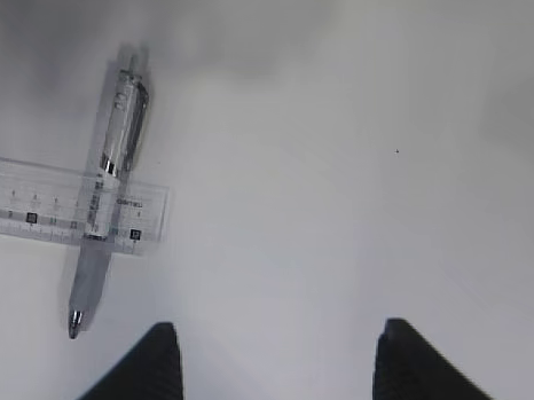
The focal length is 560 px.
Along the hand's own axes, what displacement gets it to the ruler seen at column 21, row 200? left: 12.3 centimeters / down: 3.4 centimeters / forward: 16.1 centimeters
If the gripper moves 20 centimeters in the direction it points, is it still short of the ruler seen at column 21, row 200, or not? no
